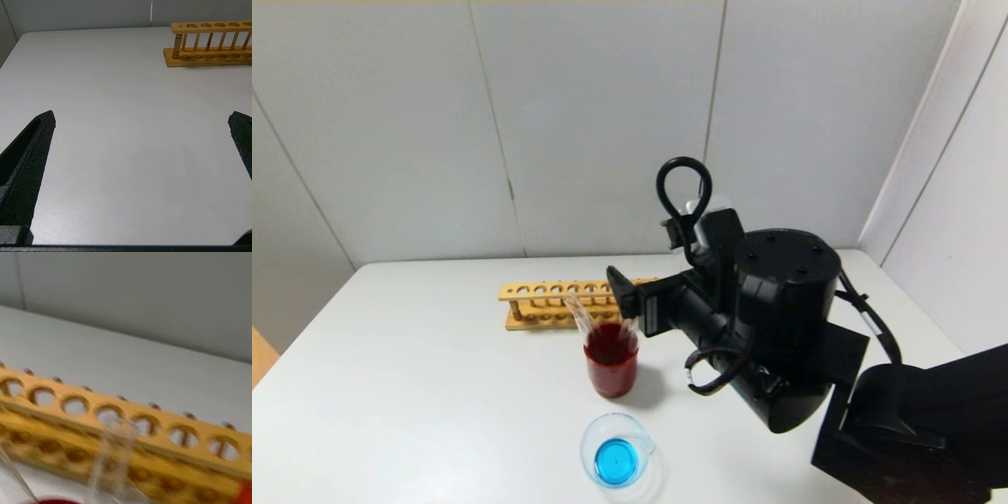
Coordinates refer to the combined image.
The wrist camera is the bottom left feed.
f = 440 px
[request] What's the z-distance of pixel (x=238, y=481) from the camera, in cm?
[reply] ~38.7 cm
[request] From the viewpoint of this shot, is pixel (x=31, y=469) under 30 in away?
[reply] yes
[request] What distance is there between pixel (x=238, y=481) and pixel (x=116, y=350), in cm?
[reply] ~21.7 cm
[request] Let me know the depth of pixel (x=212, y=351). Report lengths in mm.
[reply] ~536 mm
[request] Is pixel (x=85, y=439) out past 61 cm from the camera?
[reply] no
